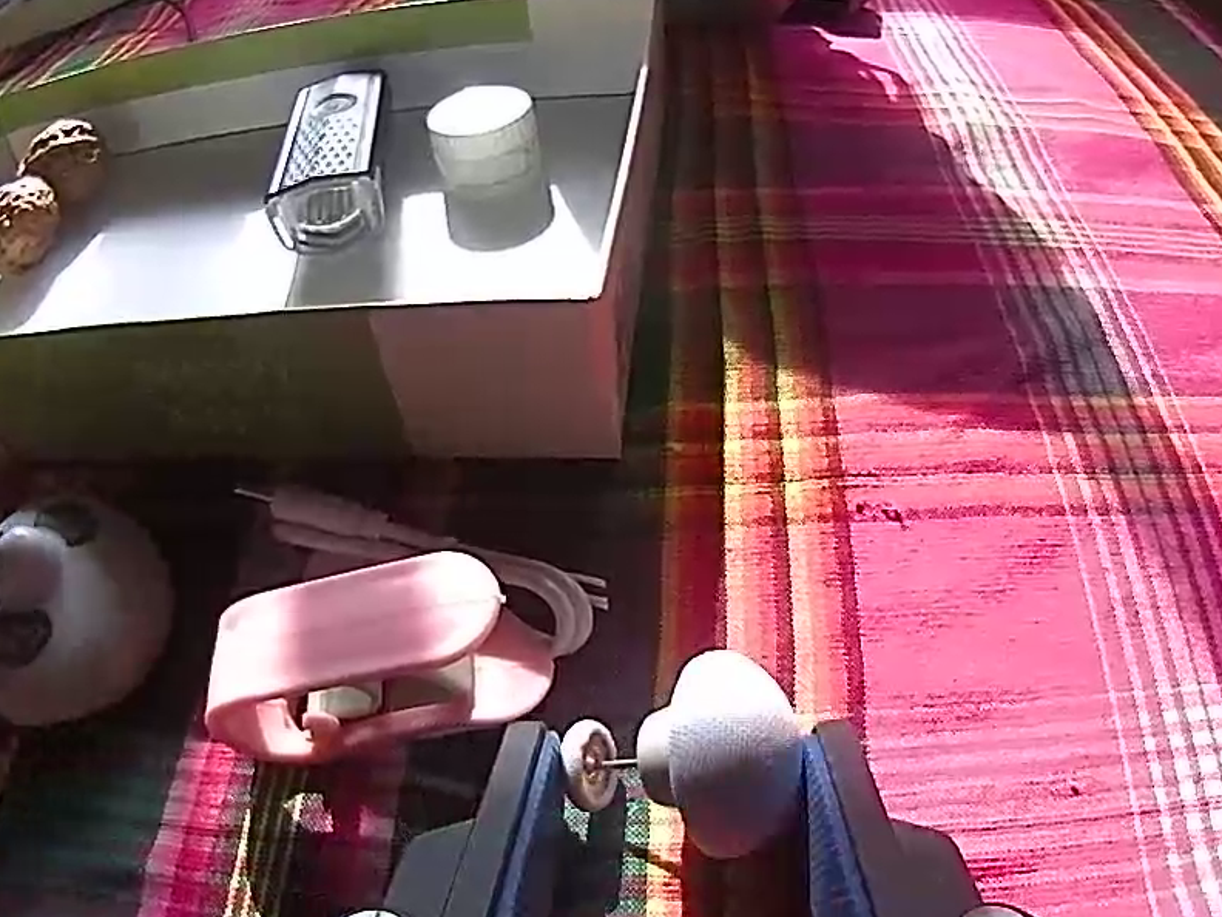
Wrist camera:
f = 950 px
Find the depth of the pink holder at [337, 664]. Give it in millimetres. 118 mm
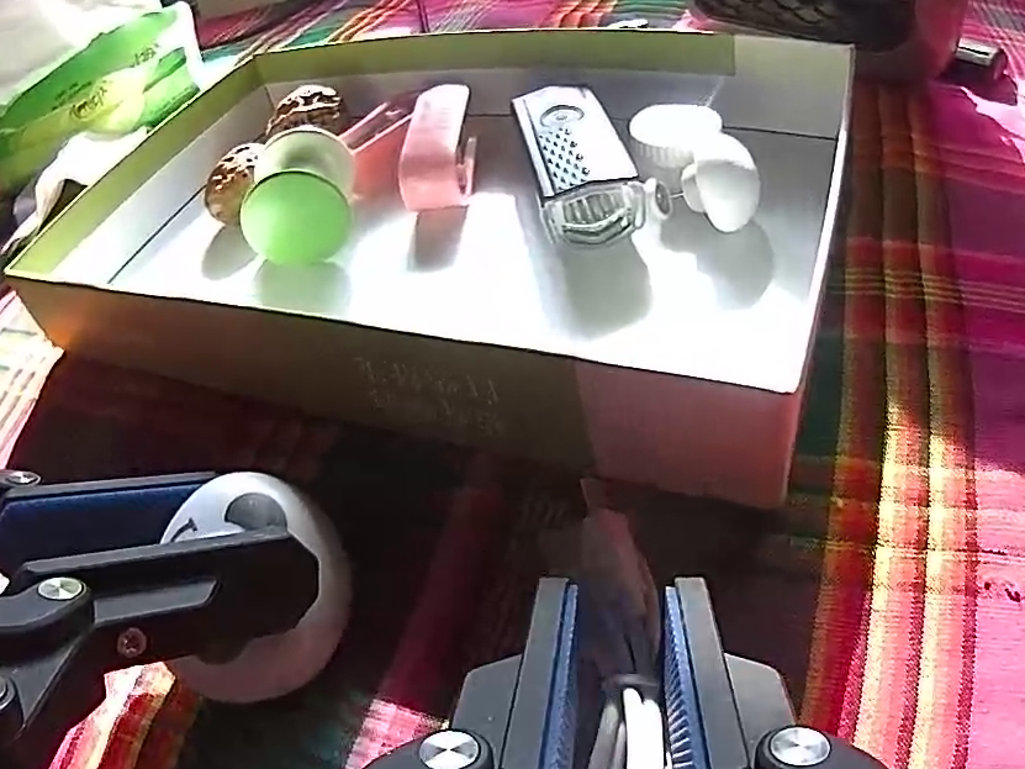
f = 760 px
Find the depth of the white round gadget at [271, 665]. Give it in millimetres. 121 mm
